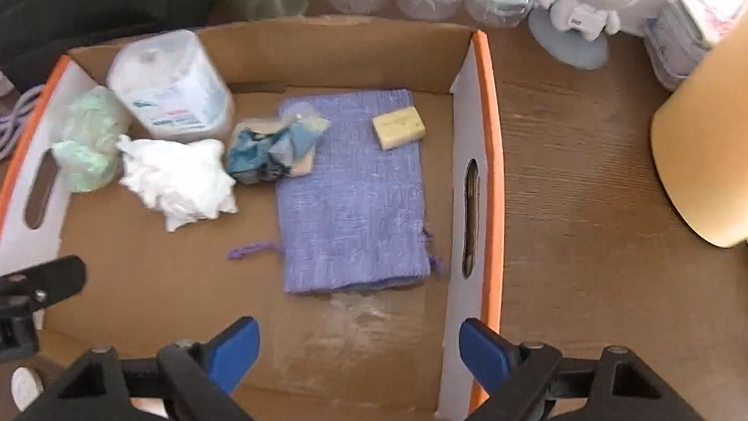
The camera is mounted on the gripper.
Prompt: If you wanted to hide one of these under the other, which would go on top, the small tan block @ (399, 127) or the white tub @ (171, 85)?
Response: The white tub.

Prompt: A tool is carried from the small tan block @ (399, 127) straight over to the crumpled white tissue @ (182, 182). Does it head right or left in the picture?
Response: Left.

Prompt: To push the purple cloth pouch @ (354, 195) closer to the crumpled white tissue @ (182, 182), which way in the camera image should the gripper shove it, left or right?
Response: Left.

